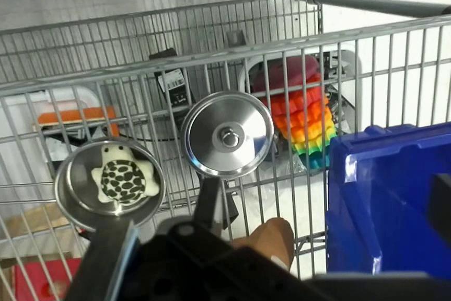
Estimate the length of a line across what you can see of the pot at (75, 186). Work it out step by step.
Actual size: about 10.1 cm
Opposite edges: (54, 189), (163, 175)
Apparent size = sqrt((163 - 54)^2 + (189 - 175)^2) = 110 px
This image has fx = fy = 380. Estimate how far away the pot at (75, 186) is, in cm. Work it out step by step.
Distance from the camera = focal length * actual size / apparent size = 380 * 10.1 / 110 = 34.9 cm
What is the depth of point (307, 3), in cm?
98.4
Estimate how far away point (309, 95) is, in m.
0.772
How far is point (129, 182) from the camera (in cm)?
36.4
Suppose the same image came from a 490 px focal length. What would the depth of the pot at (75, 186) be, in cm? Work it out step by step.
Distance from the camera = focal length * actual size / apparent size = 490 * 10.1 / 110 = 45.0 cm
